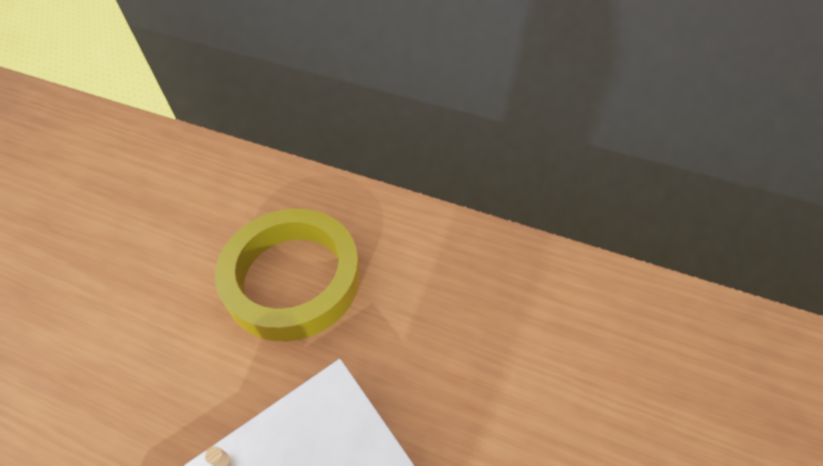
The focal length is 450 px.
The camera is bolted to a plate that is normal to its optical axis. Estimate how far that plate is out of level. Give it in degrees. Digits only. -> 36
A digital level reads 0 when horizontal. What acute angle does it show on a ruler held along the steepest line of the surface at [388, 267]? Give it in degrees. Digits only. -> 0
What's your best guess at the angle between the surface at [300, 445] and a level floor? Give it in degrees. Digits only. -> 0
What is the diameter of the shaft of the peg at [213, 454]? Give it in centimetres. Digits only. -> 1
